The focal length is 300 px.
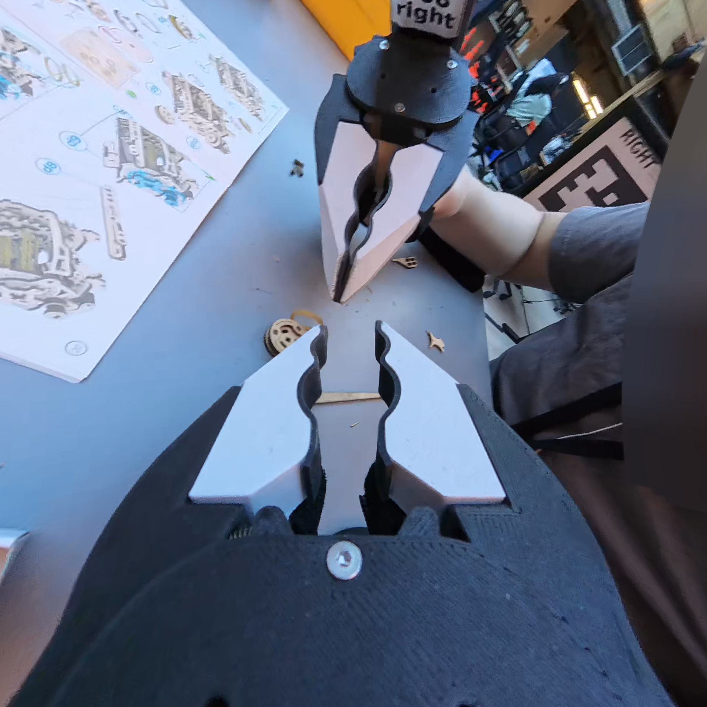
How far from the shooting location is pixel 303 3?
407 mm

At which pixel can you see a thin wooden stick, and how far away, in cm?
[346,398], 19.9 cm

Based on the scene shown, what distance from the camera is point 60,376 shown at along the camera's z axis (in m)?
0.114

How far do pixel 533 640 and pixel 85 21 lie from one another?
320 mm

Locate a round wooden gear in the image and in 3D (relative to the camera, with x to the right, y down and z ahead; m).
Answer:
[283, 336], at (-0.042, -0.010, 0.179)

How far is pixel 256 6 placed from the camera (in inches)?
12.61

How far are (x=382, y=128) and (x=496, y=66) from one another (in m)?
7.119

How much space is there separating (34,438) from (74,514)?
3.0 centimetres

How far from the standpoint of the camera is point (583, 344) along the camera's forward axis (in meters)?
0.307

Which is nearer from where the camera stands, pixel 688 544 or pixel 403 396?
pixel 403 396

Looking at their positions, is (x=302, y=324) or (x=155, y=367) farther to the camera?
(x=302, y=324)

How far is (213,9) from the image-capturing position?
0.265 meters

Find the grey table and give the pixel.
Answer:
(214,313)

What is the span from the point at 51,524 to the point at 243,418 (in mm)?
81

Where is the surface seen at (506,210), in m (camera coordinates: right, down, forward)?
(0.180, -0.168, 0.348)

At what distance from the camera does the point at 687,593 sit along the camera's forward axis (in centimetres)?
19.8

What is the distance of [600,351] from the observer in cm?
28.4

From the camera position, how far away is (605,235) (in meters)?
0.330

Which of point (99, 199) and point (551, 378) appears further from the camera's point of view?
point (551, 378)

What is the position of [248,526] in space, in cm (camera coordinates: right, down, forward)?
(-2.3, 3.8, 6.5)
